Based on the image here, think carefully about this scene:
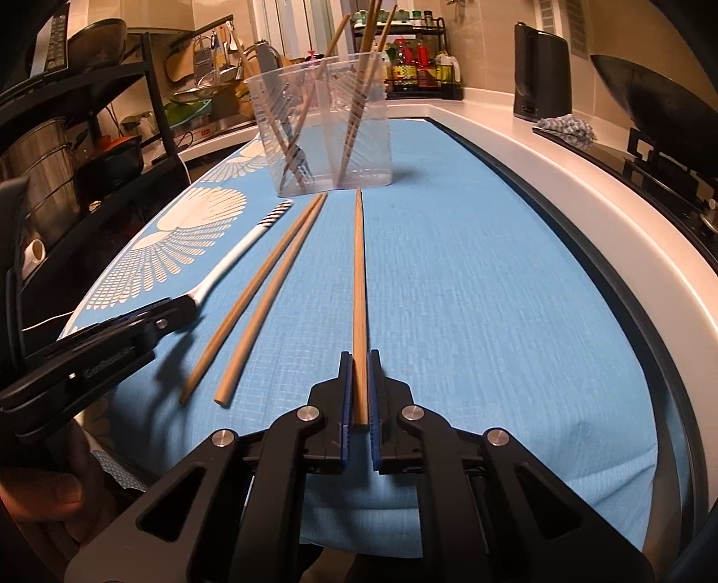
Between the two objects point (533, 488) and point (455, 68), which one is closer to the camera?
point (533, 488)

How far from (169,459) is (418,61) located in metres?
1.310

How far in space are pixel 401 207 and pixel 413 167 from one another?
5.05 inches

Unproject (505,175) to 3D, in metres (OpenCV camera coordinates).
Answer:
(0.188, -0.152, 0.294)

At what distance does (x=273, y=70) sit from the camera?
0.672ft

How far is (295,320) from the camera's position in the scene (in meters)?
0.156

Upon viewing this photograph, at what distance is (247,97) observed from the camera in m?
0.891

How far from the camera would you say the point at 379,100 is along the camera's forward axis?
0.764 ft

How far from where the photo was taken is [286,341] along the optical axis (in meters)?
0.145

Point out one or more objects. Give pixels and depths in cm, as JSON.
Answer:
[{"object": "single chopstick", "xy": [359, 287], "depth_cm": 17.0}]

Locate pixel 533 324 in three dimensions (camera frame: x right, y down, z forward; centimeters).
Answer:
(10.1, 1.7, 13.5)

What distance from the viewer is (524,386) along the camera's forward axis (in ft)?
0.359

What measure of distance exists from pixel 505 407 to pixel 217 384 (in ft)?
0.468

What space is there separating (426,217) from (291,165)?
17.0 centimetres

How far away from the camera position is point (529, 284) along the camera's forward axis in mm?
158

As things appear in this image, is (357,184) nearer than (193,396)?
No

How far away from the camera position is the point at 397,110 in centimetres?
63.4
